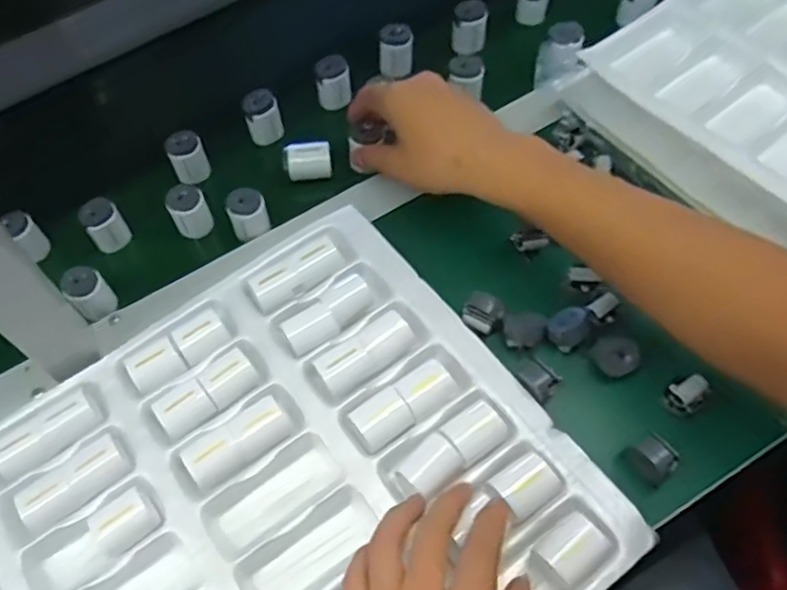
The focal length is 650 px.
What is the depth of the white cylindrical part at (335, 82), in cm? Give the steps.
Endpoints: (329, 55), (337, 110)
Real span ≈ 5.1 cm
Apparent span = √((337 - 329)² + (110 - 55)²) = 56 px
Depth = focal length × real span / apparent span = 650 × 5.1 / 56 = 59.2 cm
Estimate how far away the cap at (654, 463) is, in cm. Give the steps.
Endpoints: (629, 446), (664, 480)
Real span ≈ 3.1 cm
Apparent span = √((664 - 629)² + (480 - 446)²) = 49 px
Depth = focal length × real span / apparent span = 650 × 3.1 / 49 = 41.1 cm
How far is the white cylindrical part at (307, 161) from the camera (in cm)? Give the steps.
Endpoints: (283, 163), (331, 158)
Real span ≈ 4.2 cm
Apparent span = √((331 - 283)² + (163 - 158)²) = 48 px
Depth = focal length × real span / apparent span = 650 × 4.2 / 48 = 56.9 cm
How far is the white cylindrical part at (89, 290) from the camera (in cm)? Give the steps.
Endpoints: (70, 268), (106, 316)
Real span ≈ 4.8 cm
Apparent span = √((106 - 70)² + (316 - 268)²) = 60 px
Depth = focal length × real span / apparent span = 650 × 4.8 / 60 = 52.0 cm
